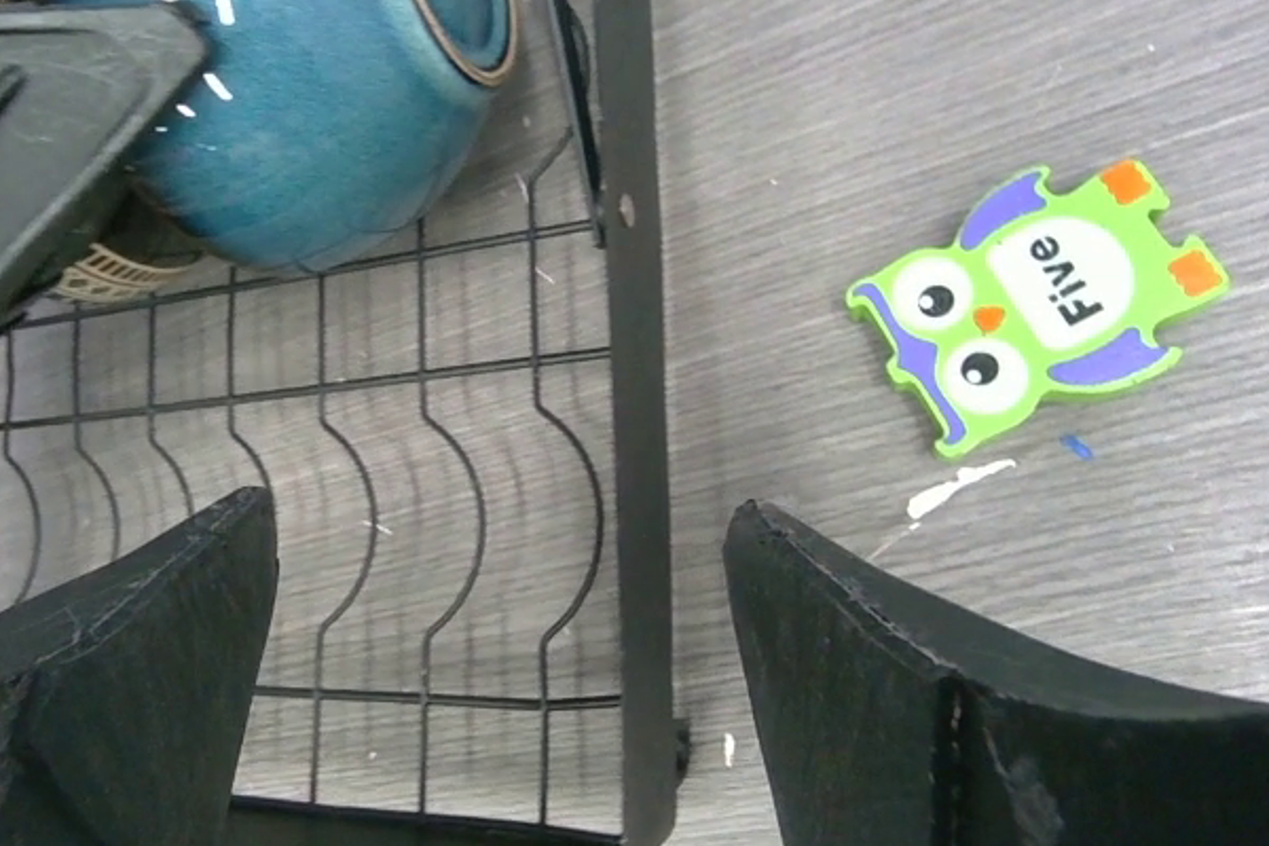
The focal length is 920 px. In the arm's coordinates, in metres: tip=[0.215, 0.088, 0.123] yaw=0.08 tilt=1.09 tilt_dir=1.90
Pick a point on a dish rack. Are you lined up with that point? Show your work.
Dish rack: at (426, 388)
Where the gripper would land if lowered vertically: (648, 532)
Offset right in the picture ~ -0.080 m
Offset up in the picture ~ 0.047 m
Picture right, in the arm's axes = (cos(yaw), sin(yaw)) = (cos(0.08), sin(0.08)) = (0.997, 0.080)
Picture up, in the arm's axes = (-sin(yaw), cos(yaw)) = (-0.080, 0.997)
Move = offset right * picture right + offset up * picture up = -0.080 * (0.997, 0.080) + 0.047 * (-0.080, 0.997) = (-0.084, 0.040) m
Target = tip + move = (0.215, 0.088) + (-0.084, 0.040) = (0.131, 0.128) m
Length of the move = sqrt((-0.084)**2 + 0.040**2) = 0.093 m
Lined up (within 0.02 m)? 0.093 >= 0.02, so no
